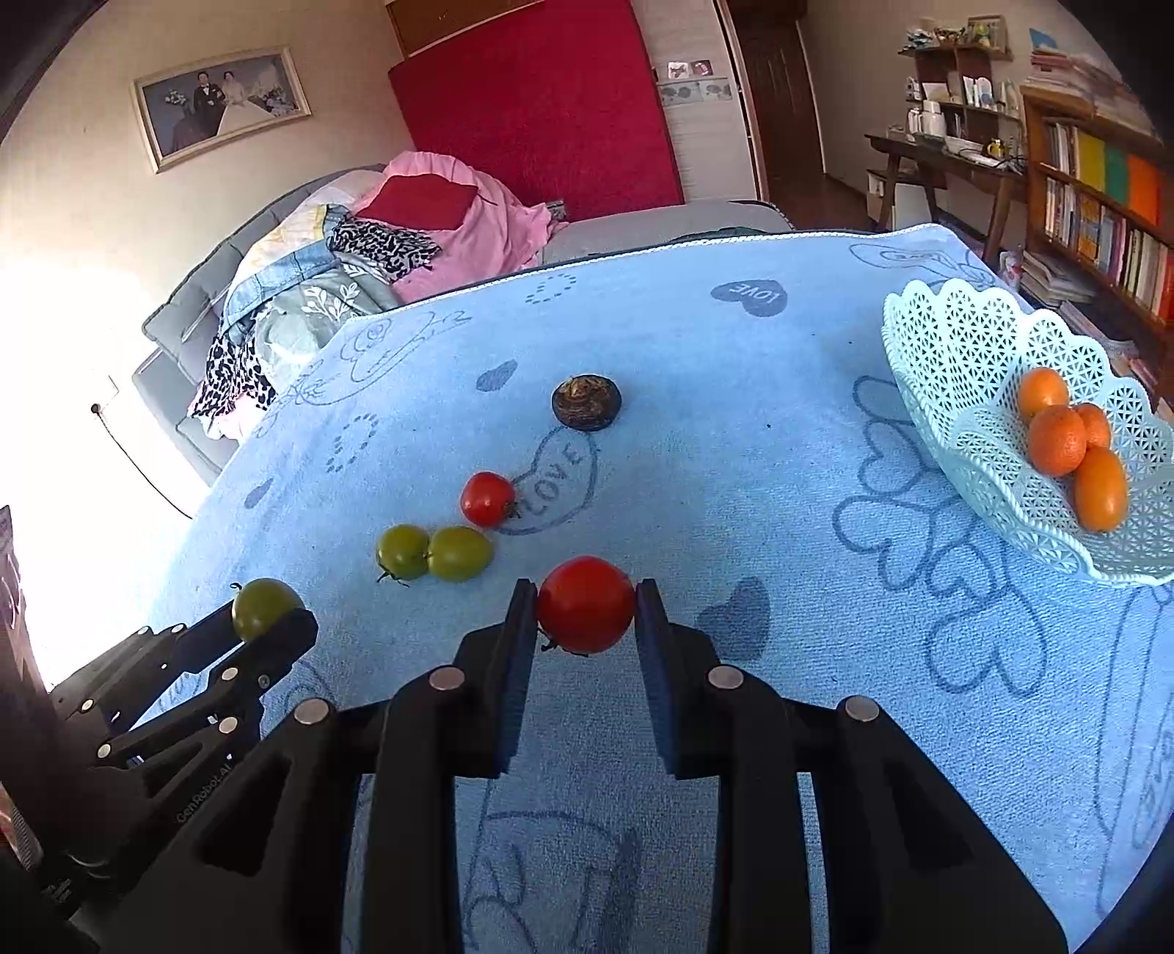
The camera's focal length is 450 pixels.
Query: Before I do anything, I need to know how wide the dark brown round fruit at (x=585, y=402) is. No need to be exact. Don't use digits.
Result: Four centimetres.
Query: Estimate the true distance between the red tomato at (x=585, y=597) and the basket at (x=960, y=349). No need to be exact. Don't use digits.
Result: Twenty-seven centimetres.
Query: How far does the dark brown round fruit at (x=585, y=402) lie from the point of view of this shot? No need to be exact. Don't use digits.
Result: Twenty-six centimetres.
